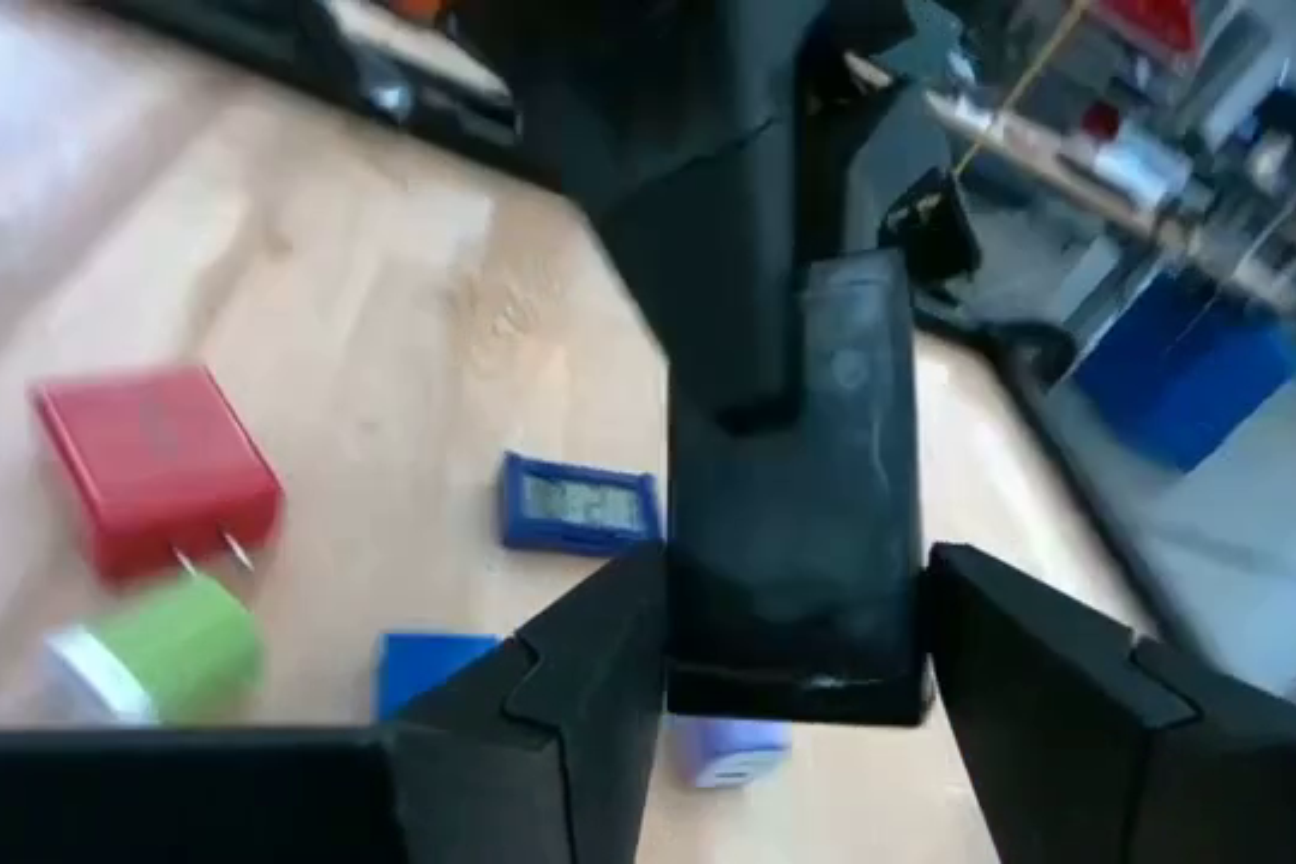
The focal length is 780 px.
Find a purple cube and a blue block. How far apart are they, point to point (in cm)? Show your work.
Purple cube: pixel (733, 752), depth ≈ 23.0 cm
Blue block: pixel (423, 658), depth ≈ 21.8 cm
Gap across the image ≈ 9.3 cm
Depth gap = 23.0 − 21.8 = 1.2 cm
Distance = √(gap across the image² + depth gap²) = √(9.3² + 1.2²) = 9.4 cm
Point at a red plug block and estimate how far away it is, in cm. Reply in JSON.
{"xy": [174, 481], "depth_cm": 21.0}
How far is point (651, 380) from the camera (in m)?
0.397
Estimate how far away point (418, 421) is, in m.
0.304
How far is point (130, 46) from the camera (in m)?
0.395
